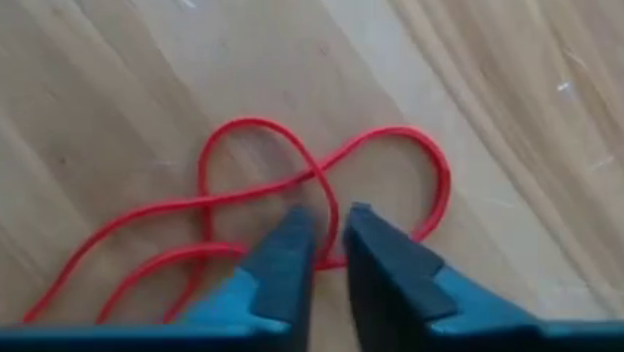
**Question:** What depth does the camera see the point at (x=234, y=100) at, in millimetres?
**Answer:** 108

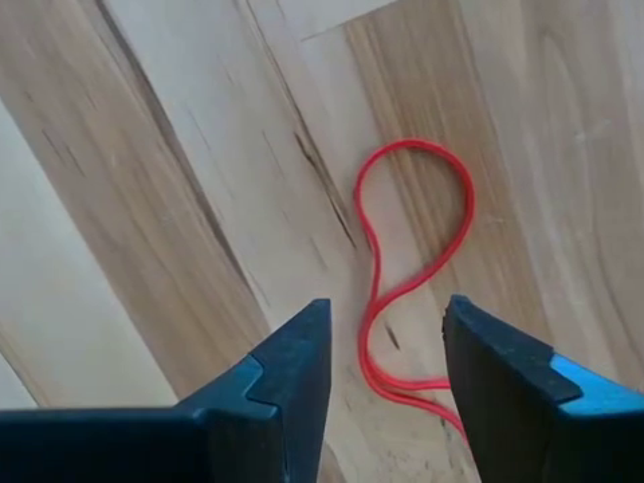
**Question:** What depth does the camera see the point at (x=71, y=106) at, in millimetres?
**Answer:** 131

